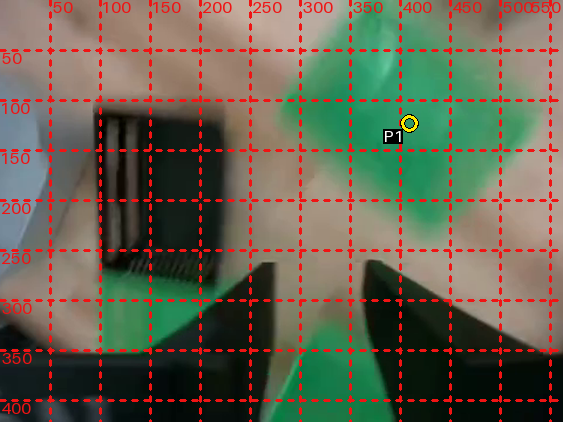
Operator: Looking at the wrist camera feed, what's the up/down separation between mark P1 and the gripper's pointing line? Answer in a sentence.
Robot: Nudge it 13 millimetres up.
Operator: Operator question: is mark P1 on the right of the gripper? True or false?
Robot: True.
